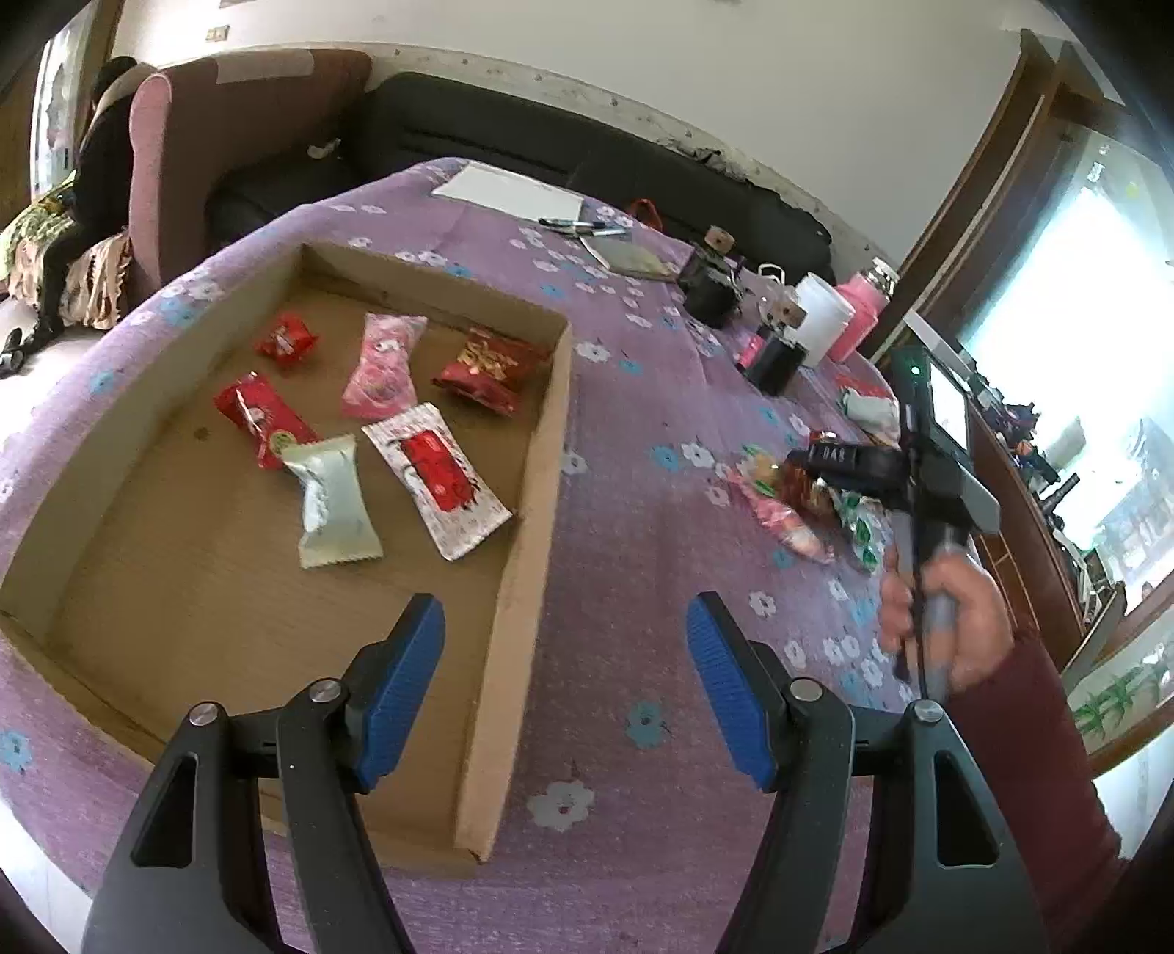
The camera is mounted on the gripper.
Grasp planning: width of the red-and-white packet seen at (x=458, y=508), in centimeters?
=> 3.0 cm
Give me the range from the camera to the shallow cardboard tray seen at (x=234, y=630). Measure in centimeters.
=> 13.1 cm
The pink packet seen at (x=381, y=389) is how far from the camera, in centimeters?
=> 21.4 cm
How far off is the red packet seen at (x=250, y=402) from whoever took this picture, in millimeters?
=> 173 mm
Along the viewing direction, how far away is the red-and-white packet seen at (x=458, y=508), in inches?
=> 7.7 in
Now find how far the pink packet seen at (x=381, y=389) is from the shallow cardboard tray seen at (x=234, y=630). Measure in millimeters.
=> 136 mm
